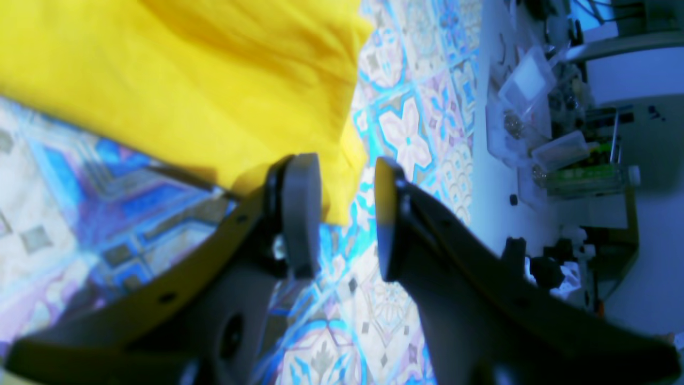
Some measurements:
Operator: Compute the depth of point (267, 68) in camera coordinates. (Unit: centimetres) Leave out the unit.
Robot: 14.5
Operator: Is the separation between point (44, 294) and the camera under 5 centimetres?
Robot: no
Operator: Seen from the camera, which is farther off, point (154, 208) or point (57, 105)?
Robot: point (154, 208)
Operator: Distance from point (326, 218) to point (57, 105)? (Unit: centimetres) Leave out the unit.
Robot: 13.0
Operator: For this image, determine the depth of point (326, 218). (Unit: centimetres) Leave out the unit.
Robot: 18.4
Operator: How far off is point (288, 247) from whoever took this picture? (Unit: centimetres) Leave out the unit.
Robot: 8.9
